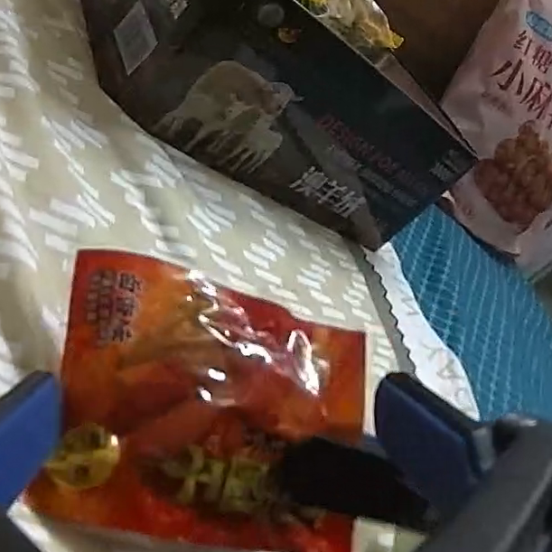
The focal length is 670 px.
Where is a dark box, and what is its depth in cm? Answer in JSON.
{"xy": [204, 50], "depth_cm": 25.1}
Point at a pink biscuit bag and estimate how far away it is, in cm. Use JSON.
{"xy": [530, 98], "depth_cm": 51.3}
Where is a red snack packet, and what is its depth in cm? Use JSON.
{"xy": [190, 384], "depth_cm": 14.3}
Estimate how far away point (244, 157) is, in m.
0.298
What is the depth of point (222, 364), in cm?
14.7
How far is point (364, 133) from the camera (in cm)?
30.9
